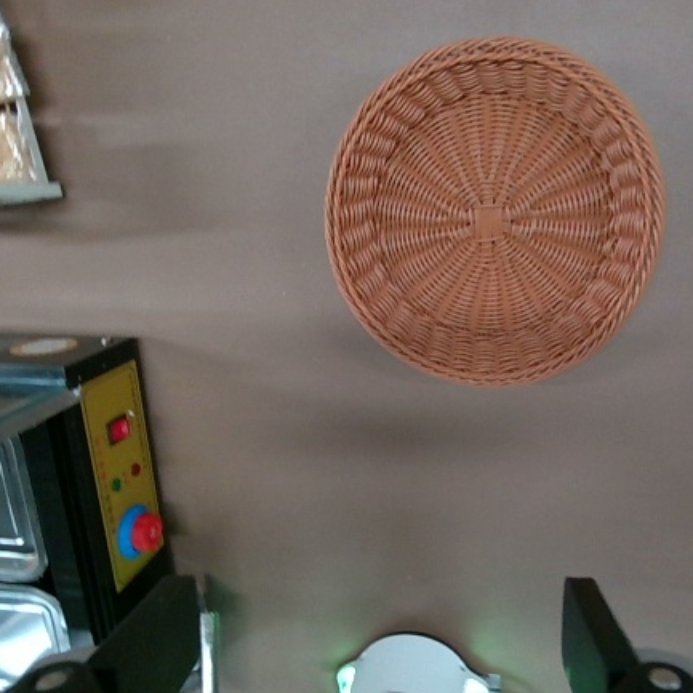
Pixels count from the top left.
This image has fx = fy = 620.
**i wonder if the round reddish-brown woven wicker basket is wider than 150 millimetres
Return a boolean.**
true

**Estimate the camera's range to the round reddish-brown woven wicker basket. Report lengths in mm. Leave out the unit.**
562

